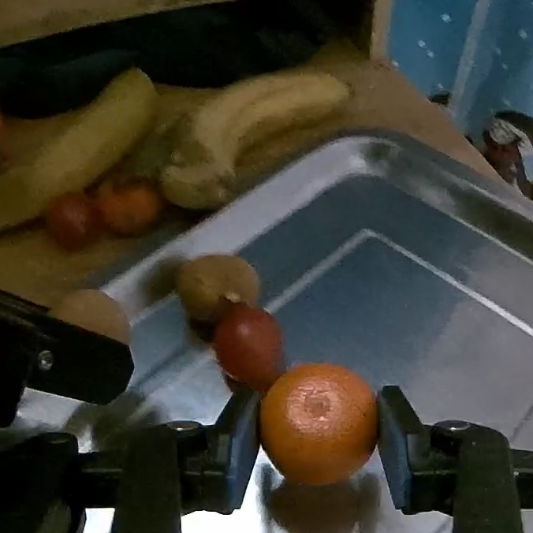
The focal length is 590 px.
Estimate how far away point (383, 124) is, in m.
0.32
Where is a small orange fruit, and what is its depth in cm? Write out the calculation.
Position in the image: (318, 415)
Opposite edges: (318, 363), (318, 485)
Apparent size = 485 - 363 = 122 px
Actual size ≈ 3.0 cm
Depth = focal length * actual size / apparent size = 590 * 3.0 / 122 = 14.5 cm
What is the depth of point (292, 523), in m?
0.17
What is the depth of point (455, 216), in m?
0.26
